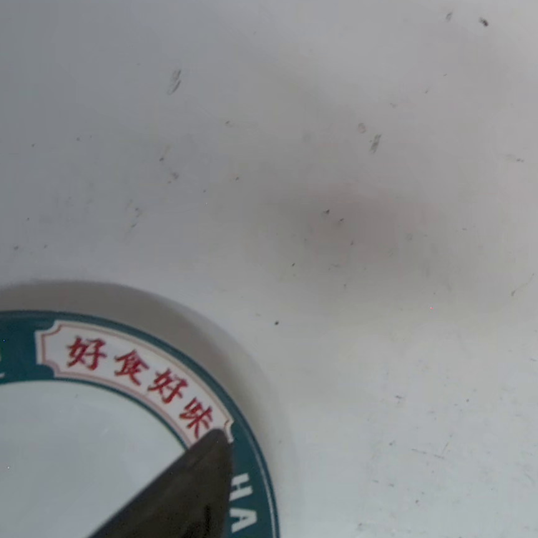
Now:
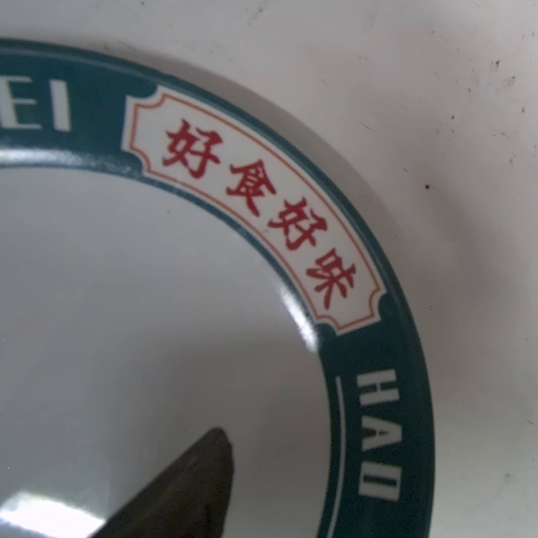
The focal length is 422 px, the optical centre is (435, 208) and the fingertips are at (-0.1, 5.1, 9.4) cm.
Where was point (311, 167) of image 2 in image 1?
[170, 348]
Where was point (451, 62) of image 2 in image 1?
[289, 222]
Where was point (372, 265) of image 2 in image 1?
[222, 405]
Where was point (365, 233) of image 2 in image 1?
[214, 385]
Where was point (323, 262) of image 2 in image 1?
[189, 407]
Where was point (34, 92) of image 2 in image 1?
out of view
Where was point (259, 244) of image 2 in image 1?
[143, 404]
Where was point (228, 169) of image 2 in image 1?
[113, 359]
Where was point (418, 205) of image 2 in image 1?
[270, 338]
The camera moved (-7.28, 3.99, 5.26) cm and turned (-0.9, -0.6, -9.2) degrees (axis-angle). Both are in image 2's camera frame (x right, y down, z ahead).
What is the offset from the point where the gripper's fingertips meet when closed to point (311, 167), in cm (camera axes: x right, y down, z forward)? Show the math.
Same point in image 1: (170, 348)
Lens distortion: small
With the camera's turn undone = (170, 348) rotated by (0.9, 0.6, 9.2) degrees = (159, 297)
Parallax in x = 159 - 311 = -152 px
Pixels from centre = 159 - 435 = -276 px
Depth = (focal length × move right - pixels from centre × move ahead) / parallax = (422 × (-7.28) - (-276) × 5.26) / (-152) = (-3072.16 - (-1451.76)) / (-152) = -1620.4 / (-152) = 10.7 cm
Right of the camera = (x - centre x) × depth / focal length = (311 - 435) × 10.7 / 422 = -3.1 cm
Down from the camera = (y - centre y) × depth / focal length = (167 - 208) × 10.7 / 422 = -1.0 cm
From the fingertips = (right, down, depth) - fingertips = (-3.1, -1.0, 10.7) - (-0.1, 5.1, 9.4) = (-3.0, -6.1, 1.3) cm
If I closed now, would that point be between the fingertips? no
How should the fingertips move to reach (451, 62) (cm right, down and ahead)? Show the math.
Same point in image 1: (289, 222)
Lens distortion: small
With the camera's turn undone = (289, 222) rotated by (0.9, 0.6, 9.2) degrees = (294, 192)
Parallax in x = 294 - 451 = -157 px
Pixels from centre = 294 - 435 = -141 px
Depth = (focal length × move right - pixels from centre × move ahead) / parallax = (422 × (-7.28) - (-141) × 5.26) / (-157) = (-3072.16 - (-741.66)) / (-157) = -2330.5 / (-157) = 14.8 cm
Right of the camera ≈ 0.6 cm
Down from the camera ≈ -4.8 cm
From the fingertips = (right, down, depth) - fingertips = (0.6, -4.8, 14.8) - (-0.1, 5.1, 9.4) = (0.7, -9.9, 5.4) cm
If I closed now, would that point be between the fingertips? no
